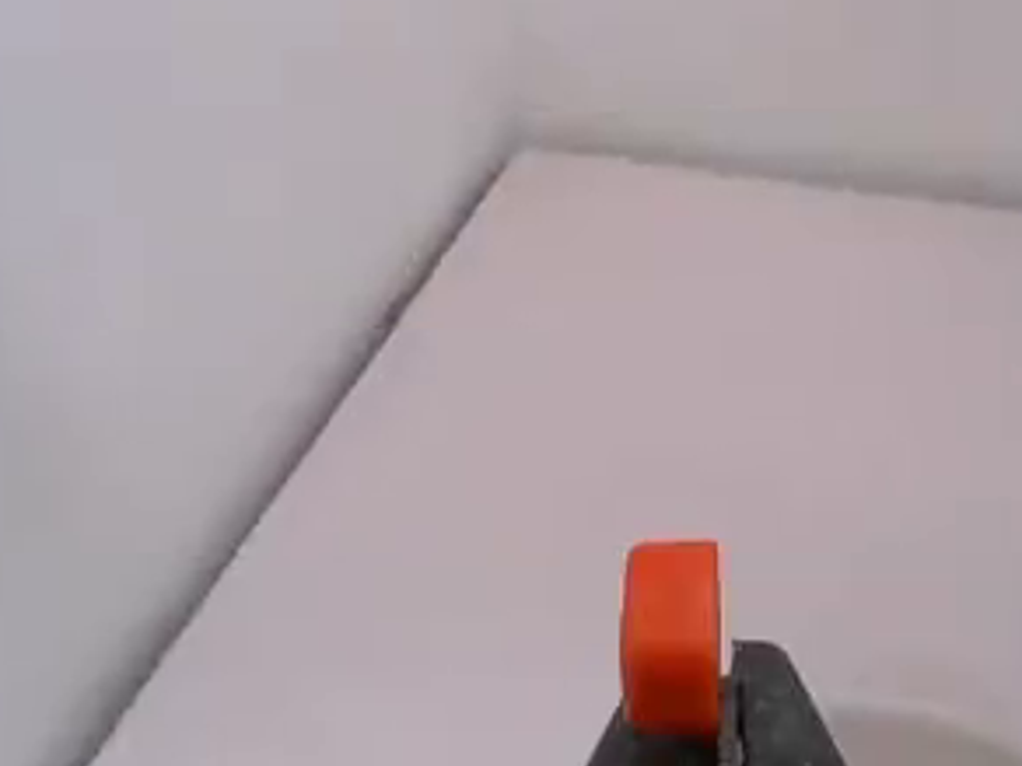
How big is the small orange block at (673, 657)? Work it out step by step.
Physical size ≈ 1.1 cm
Edges: (673, 540), (673, 732)
Size in the image = 732 - 540 = 192 px
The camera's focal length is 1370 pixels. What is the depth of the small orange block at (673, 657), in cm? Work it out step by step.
Distance from the camera = focal length * physical size / size in the image = 1370 * 1.1 / 192 = 7.8 cm
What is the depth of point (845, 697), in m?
0.56
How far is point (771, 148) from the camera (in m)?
1.02
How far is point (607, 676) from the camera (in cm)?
60.2
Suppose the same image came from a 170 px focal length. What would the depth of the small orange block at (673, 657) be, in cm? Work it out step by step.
Distance from the camera = focal length * physical size / size in the image = 170 * 1.1 / 192 = 1.0 cm
